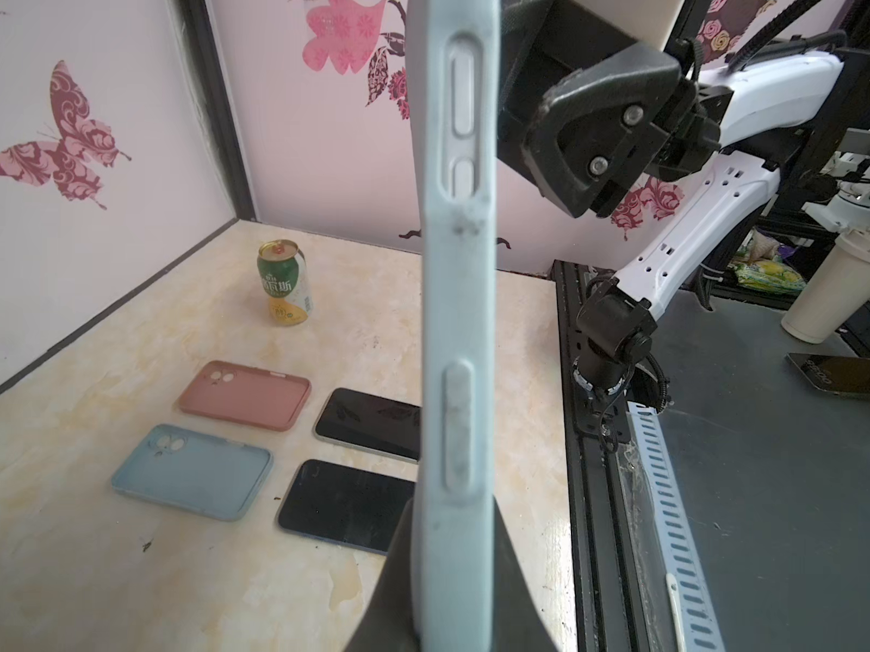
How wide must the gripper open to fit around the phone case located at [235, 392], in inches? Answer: Around 3.0 in.
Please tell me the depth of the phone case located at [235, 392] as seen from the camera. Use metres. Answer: Around 0.480 m.
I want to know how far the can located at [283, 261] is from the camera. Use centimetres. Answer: Around 52.0 cm.
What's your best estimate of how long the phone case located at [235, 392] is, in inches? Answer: Around 6.1 in.
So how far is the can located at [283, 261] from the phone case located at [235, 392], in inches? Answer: Around 7.0 in.
